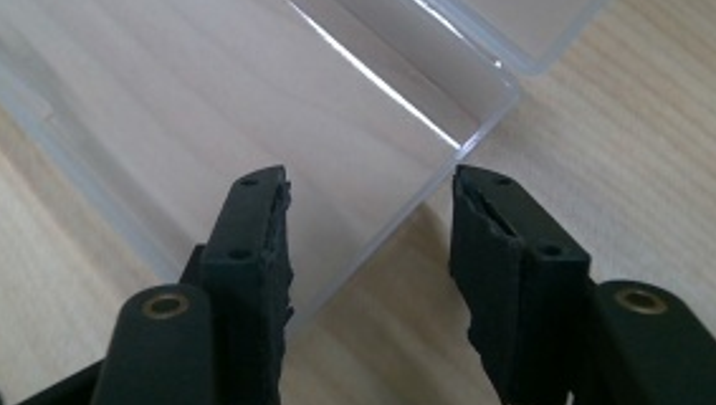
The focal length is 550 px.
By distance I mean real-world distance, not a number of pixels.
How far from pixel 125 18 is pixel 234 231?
77 millimetres

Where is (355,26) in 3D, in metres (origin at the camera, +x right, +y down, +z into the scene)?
(-0.001, -0.041, 0.126)

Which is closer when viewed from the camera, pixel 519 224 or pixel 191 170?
pixel 519 224

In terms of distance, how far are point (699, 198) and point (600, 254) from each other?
1.01 inches

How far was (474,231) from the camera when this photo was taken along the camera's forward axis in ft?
0.275

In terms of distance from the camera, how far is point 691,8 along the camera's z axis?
0.132 meters

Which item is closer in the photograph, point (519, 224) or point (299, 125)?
point (519, 224)

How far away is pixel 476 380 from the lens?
4.28 inches

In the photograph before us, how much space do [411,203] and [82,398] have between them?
0.240ft

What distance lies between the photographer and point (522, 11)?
0.129 metres

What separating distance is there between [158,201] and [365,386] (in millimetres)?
56

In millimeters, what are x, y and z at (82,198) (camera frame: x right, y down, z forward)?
(-58, -1, 112)

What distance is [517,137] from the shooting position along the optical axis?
12.1cm

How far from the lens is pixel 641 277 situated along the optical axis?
11.6 cm

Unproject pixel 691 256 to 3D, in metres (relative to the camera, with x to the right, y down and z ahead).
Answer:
(0.068, 0.011, 0.117)

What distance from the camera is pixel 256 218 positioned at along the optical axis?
0.255ft

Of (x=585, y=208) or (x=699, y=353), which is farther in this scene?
(x=585, y=208)

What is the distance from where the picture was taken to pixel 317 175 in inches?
4.59

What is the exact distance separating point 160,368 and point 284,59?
0.083 meters

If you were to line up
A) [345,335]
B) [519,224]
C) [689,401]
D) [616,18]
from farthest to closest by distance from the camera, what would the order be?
[616,18]
[345,335]
[519,224]
[689,401]

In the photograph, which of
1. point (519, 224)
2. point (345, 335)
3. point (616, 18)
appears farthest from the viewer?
point (616, 18)

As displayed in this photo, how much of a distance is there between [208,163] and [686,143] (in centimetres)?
10.4

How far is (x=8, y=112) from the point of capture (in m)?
0.116
